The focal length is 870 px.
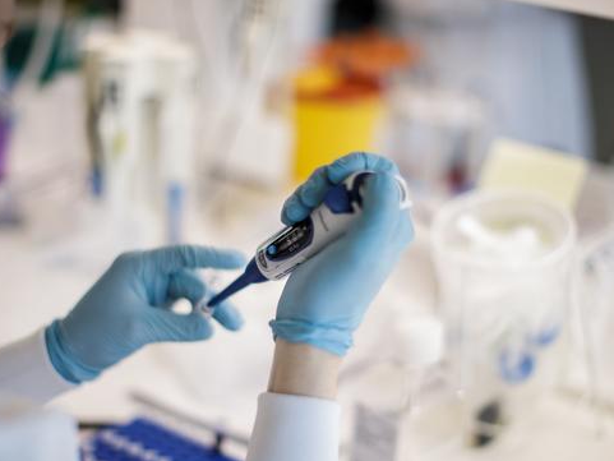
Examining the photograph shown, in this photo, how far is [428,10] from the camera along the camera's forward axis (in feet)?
9.10

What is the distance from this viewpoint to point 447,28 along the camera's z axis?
2788 millimetres

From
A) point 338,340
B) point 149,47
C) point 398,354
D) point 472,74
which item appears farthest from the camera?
point 472,74

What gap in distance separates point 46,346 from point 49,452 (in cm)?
30

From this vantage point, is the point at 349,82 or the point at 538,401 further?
the point at 349,82

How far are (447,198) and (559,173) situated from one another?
53 centimetres

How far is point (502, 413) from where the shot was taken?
4.21ft

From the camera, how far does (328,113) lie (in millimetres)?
1947

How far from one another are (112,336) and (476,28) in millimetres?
1995

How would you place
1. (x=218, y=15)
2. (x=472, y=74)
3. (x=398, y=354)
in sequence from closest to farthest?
(x=398, y=354)
(x=218, y=15)
(x=472, y=74)

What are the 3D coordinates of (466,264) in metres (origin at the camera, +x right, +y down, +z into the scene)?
(0.22, 0.05, 1.21)

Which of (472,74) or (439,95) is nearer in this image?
(439,95)

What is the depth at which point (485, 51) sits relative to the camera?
8.99ft

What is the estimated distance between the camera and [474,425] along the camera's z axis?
50.1 inches

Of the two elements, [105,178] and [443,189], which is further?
[443,189]

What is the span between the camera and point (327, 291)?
0.93m

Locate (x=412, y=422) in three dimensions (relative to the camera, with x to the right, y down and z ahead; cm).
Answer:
(15, 28, 128)

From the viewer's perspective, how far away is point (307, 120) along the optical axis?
1976 millimetres

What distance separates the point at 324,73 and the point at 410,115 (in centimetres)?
24

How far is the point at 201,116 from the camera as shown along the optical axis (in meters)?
2.11

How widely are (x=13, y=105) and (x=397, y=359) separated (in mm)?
1303

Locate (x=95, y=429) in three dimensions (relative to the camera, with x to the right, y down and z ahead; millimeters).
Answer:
(-309, 290, 1271)

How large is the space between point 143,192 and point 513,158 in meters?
0.74
